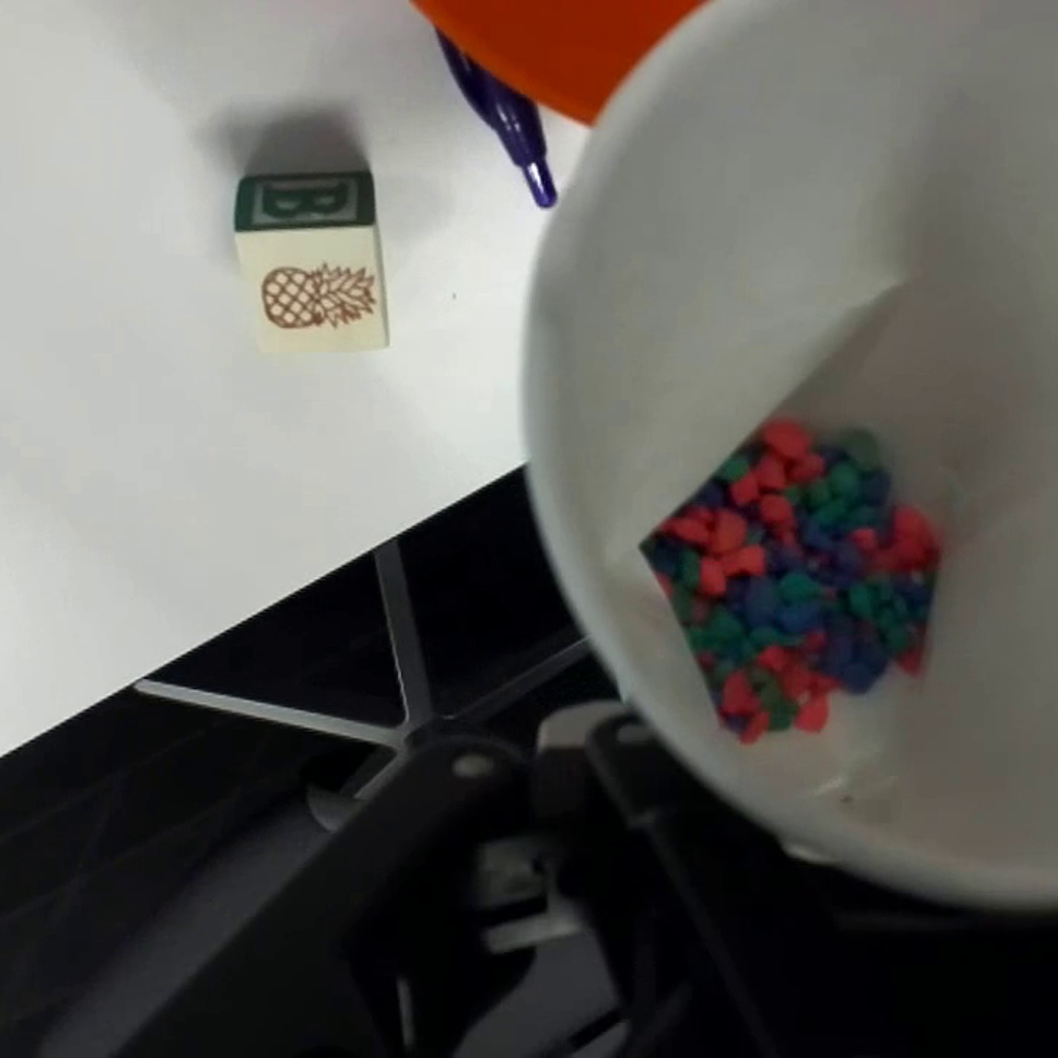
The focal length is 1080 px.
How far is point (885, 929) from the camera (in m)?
0.090
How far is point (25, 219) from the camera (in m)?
0.244
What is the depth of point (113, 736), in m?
1.450
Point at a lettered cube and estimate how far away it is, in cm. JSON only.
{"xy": [304, 215], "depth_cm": 23.5}
